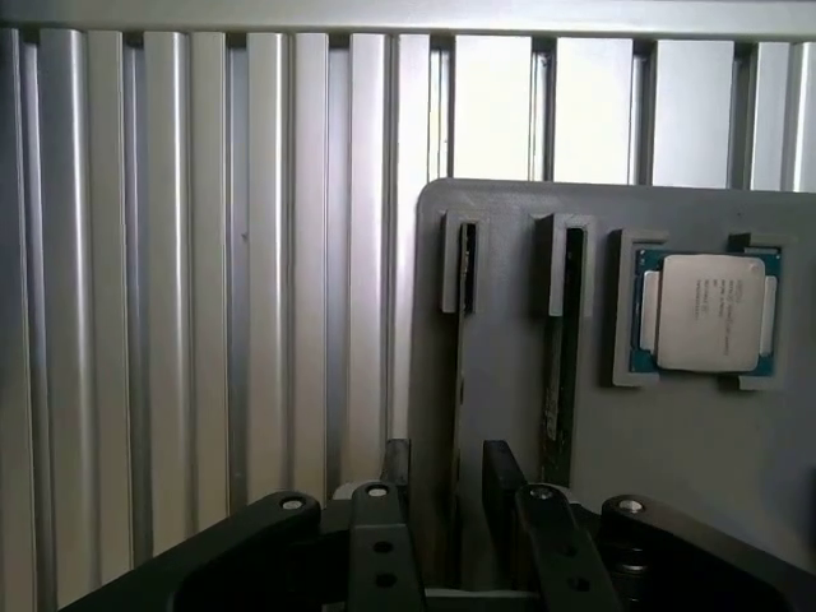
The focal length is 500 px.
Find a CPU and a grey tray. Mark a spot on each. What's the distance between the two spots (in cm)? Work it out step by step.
CPU: pixel (708, 313), depth ≈ 18.0 cm
Grey tray: pixel (713, 445), depth ≈ 19.7 cm
Offset across the image ≈ 5.4 cm
Depth offset = 19.7 - 18.0 = 1.7 cm
Total distance = √(offset across the image² + depth offset²) = √(5.4² + 1.7²) = 5.7 cm
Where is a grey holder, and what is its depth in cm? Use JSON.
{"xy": [663, 445], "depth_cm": 19.7}
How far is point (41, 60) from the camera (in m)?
0.20
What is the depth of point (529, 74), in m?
0.20
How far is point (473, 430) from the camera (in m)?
0.20
